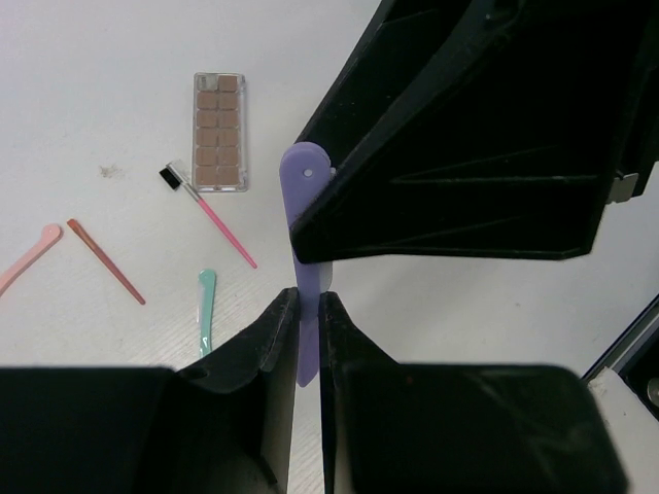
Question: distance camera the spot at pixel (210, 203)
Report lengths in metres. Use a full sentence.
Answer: The spot at pixel (210, 203) has a depth from the camera of 0.385 m.

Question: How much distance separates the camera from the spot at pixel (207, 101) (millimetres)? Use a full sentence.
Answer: Looking through the camera, the spot at pixel (207, 101) is about 402 mm away.

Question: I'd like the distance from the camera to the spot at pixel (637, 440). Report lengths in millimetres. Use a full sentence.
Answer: The spot at pixel (637, 440) has a depth from the camera of 381 mm.

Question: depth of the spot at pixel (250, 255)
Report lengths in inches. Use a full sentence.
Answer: From the viewpoint of this photo, the spot at pixel (250, 255) is 14.8 in away.

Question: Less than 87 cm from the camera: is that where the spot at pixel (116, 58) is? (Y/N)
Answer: Y

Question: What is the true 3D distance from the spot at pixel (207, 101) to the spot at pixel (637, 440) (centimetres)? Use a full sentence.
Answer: A string stretched from the spot at pixel (207, 101) to the spot at pixel (637, 440) would measure 53.4 cm.

